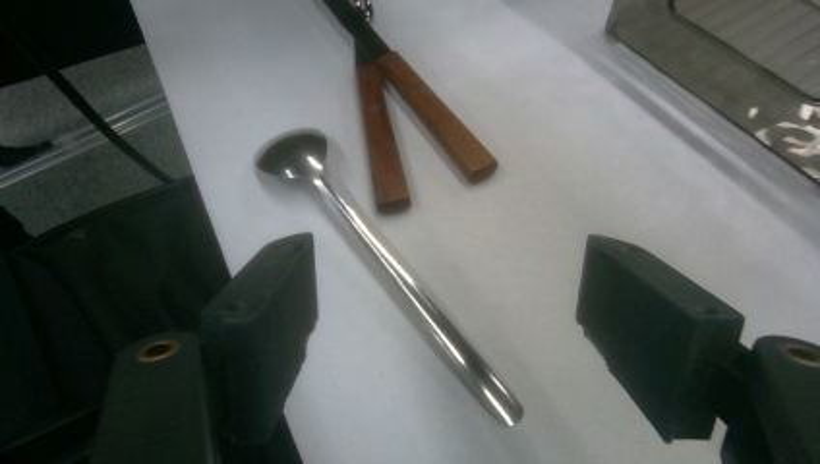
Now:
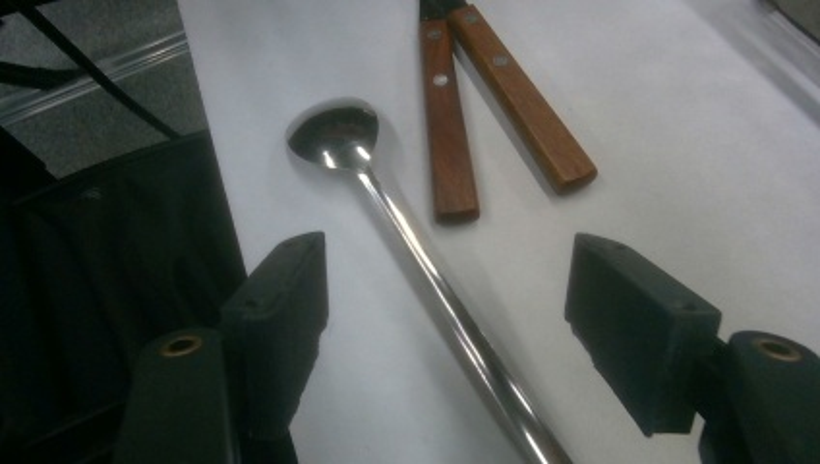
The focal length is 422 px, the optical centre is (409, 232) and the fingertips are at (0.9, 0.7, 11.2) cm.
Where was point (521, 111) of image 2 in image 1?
[437, 124]
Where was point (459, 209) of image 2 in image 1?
[393, 199]
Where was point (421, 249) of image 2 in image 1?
[369, 235]
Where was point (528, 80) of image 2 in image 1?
[442, 102]
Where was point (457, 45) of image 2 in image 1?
[385, 81]
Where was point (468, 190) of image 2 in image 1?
[401, 185]
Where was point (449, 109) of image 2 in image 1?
[383, 128]
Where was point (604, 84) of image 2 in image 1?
[499, 100]
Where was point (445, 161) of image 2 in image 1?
[382, 166]
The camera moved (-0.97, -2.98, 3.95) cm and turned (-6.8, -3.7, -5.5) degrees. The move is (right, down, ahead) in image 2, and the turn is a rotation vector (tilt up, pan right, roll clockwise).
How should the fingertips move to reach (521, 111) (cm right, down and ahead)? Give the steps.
Match in image 1: (437, 124)
Lens distortion: small
With the camera's turn undone = (437, 124) rotated by (6.8, 3.7, 5.5) degrees = (479, 72)
Shift in x = 479 - 521 = -42 px
Pixels from centre = 479 - 409 = 70 px
Depth = (focal length × move right - pixels from centre × move ahead) / shift = (422 × (-0.97) - 70 × 3.95) / (-42) = (-409.34 - 276.5) / (-42) = -685.84 / (-42) = 16.3 cm
Right of the camera = (x - centre x) × depth / focal length = (521 - 409) × 16.3 / 422 = 4.3 cm
Down from the camera = (y - centre y) × depth / focal length = (111 - 232) × 16.3 / 422 = -4.7 cm
From the fingertips = (right, down, depth) - fingertips = (4.3, -4.7, 16.3) - (0.9, 0.7, 11.2) = (3.4, -5.4, 5.1) cm
Between the fingers? no
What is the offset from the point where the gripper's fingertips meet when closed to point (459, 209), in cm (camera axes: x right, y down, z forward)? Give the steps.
Match in image 1: (393, 199)
Lens distortion: small
With the camera's turn undone = (393, 199) rotated by (6.8, 3.7, 5.5) degrees = (426, 148)
Shift in y = 148 - 209 = -61 px
Pixels from centre = 148 - 232 = -84 px
Depth = (focal length × move down - pixels from centre × move ahead) / shift = (422 × (-2.98) - (-84) × 3.95) / (-61) = (-1257.56 - (-331.8)) / (-61) = -925.76 / (-61) = 15.2 cm
Right of the camera = (x - centre x) × depth / focal length = (459 - 409) × 15.2 / 422 = 1.8 cm
Down from the camera = (y - centre y) × depth / focal length = (209 - 232) × 15.2 / 422 = -0.8 cm
From the fingertips = (right, down, depth) - fingertips = (1.8, -0.8, 15.2) - (0.9, 0.7, 11.2) = (0.9, -1.5, 4.0) cm
Between the fingers? no
